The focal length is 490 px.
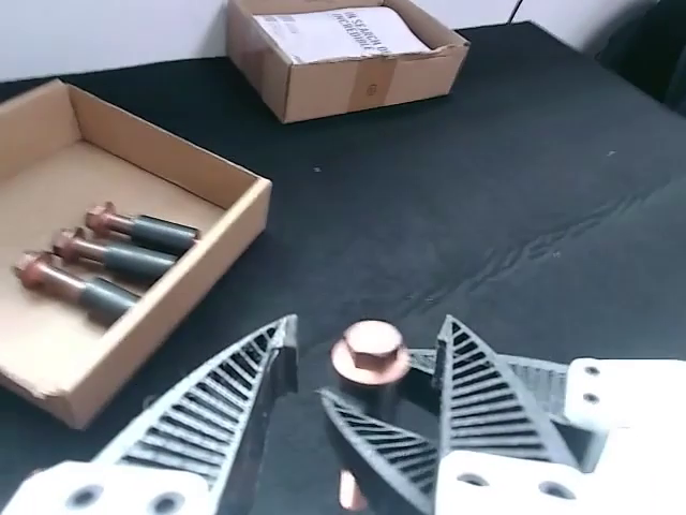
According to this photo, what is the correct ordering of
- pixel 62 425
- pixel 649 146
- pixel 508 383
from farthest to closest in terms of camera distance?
pixel 649 146 → pixel 62 425 → pixel 508 383

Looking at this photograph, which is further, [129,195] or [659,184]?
[659,184]

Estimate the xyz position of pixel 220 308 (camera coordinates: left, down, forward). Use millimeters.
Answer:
(63, 31, 267)

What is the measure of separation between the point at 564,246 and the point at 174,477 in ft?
1.189

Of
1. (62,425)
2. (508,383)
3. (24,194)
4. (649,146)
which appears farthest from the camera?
(649,146)

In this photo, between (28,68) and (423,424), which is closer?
(423,424)

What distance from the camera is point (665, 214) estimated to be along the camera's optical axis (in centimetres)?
44.1

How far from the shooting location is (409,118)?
0.449m

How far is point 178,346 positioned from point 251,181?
0.103m

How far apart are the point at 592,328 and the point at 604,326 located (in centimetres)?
1.1

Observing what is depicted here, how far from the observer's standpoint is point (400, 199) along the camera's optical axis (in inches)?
14.48

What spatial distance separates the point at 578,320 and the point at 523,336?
49 millimetres

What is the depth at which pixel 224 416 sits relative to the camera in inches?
3.77

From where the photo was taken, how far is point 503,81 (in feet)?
1.794

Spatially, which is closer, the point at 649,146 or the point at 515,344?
the point at 515,344

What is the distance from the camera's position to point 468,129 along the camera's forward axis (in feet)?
1.506

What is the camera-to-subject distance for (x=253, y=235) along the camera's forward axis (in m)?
0.301

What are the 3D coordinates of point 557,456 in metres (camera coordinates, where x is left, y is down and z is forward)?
(-0.036, 0.033, 0.079)

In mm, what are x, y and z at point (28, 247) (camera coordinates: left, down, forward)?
(164, -3, 262)

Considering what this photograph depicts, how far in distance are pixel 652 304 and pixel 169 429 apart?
370 millimetres

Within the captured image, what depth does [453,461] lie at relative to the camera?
75mm

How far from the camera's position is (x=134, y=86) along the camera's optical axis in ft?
1.256

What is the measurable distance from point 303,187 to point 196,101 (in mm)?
120
